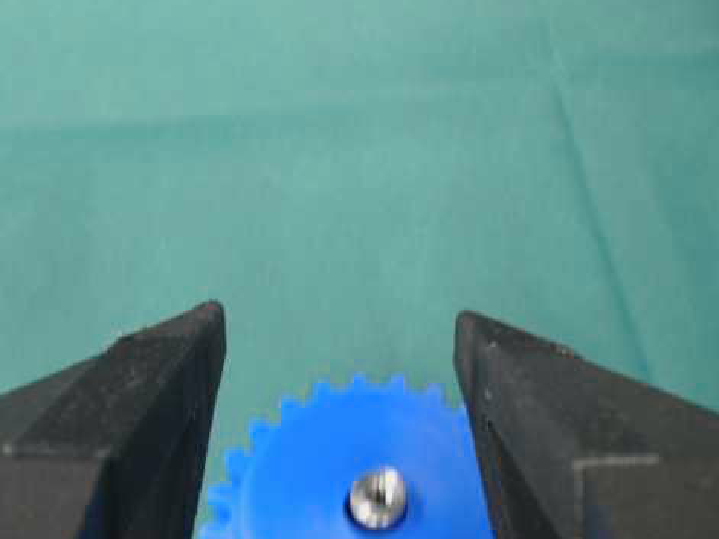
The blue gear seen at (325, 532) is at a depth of 8.2 inches.
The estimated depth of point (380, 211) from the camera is 12.2 inches.
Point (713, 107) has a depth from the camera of 13.1 inches.
